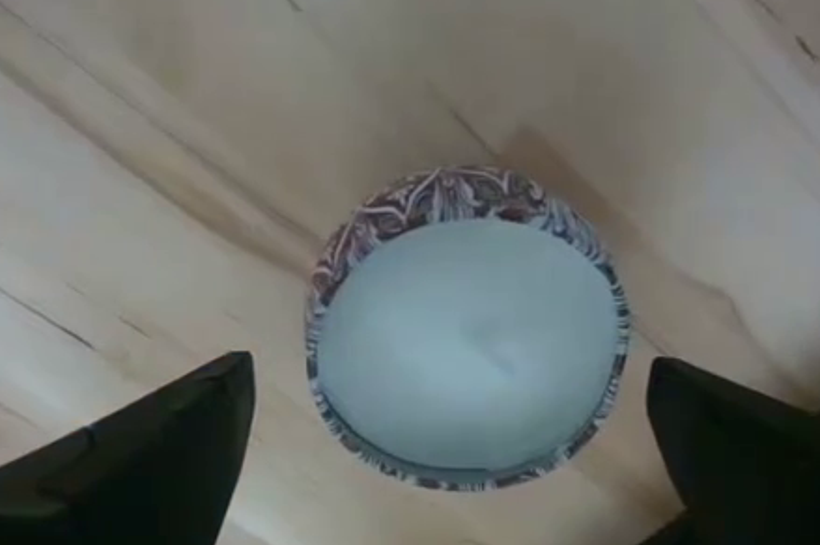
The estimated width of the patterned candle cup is 6 cm.
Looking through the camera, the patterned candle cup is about 11 cm away.
